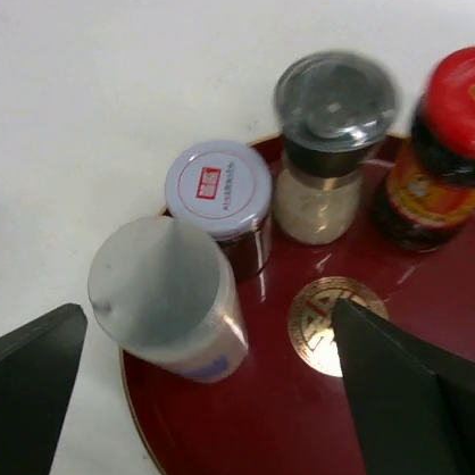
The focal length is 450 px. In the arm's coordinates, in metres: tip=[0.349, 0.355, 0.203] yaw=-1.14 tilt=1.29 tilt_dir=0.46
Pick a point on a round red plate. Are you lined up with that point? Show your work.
Round red plate: pixel (257, 446)
Going straight down, the gripper lands at: (219, 337)
Offset right in the picture ≈ 0.009 m
Offset up in the picture ≈ -0.040 m
Picture right, in the arm's axes = (cos(yaw), sin(yaw)) = (cos(-1.14), sin(-1.14)) = (0.418, -0.909)
Picture up, in the arm's axes = (-sin(yaw), cos(yaw)) = (0.909, 0.418)
Move = offset right × picture right + offset up × picture up = 0.009 × (0.418, -0.909) + (-0.040) × (0.909, 0.418) = (-0.033, -0.025) m
New position = tip + move = (0.349, 0.355) + (-0.033, -0.025) = (0.316, 0.330) m
Length of the move = √((-0.033)² + (-0.025)²) = 0.041 m
Lined up (within 0.02 m)? 0.041 ≥ 0.02, so no
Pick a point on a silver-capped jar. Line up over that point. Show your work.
Silver-capped jar: pixel (335, 96)
Going straight down, the gripper lands at: (219, 337)
Offset right in the picture ≈ 0.060 m
Offset up in the picture ≈ 0.120 m
Picture right, in the arm's axes = (cos(yaw), sin(yaw)) = (cos(-1.14), sin(-1.14)) = (0.418, -0.909)
Picture up, in the arm's axes = (-sin(yaw), cos(yaw)) = (0.909, 0.418)
Move = offset right × picture right + offset up × picture up = 0.060 × (0.418, -0.909) + 0.120 × (0.909, 0.418) = (0.134, -0.004) m
New position = tip + move = (0.349, 0.355) + (0.134, -0.004) = (0.483, 0.351) m
Length of the move = √(0.134² + (-0.004)²) = 0.134 m
Lined up to begin with (within 0.02 m)? 0.134 ≥ 0.02, so no
